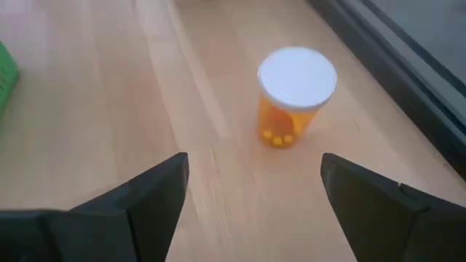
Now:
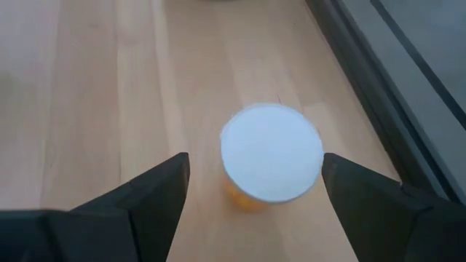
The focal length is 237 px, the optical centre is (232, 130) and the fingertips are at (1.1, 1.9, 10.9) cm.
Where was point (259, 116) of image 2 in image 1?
[284, 60]
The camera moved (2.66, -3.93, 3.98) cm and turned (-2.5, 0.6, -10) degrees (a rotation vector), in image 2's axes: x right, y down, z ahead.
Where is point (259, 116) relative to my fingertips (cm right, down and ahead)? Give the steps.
Match in image 1: (284, 60)
Lens distortion: small
With the camera's turn undone = (284, 60) rotated by (2.5, -0.6, 10) degrees = (294, 59)
Shift in y = 59 - 116 = -57 px
Pixels from centre = 59 - 130 = -71 px
Depth = (focal length * move down - pixels from centre * move ahead) / shift = (237 * (-3.93) - (-71) * 3.98) / (-57) = (-931.41 - (-282.58)) / (-57) = -648.83 / (-57) = 11.4 cm
Right of the camera = (x - centre x) * depth / focal length = (259 - 232) * 11.4 / 237 = 1.3 cm
Down from the camera = (y - centre y) * depth / focal length = (116 - 130) * 11.4 / 237 = -0.7 cm
From the fingertips = (right, down, depth) - fingertips = (1.3, -0.7, 11.4) - (1.1, 1.9, 10.9) = (0.2, -2.6, 0.5) cm
Would the fingertips close on that exact spot? no
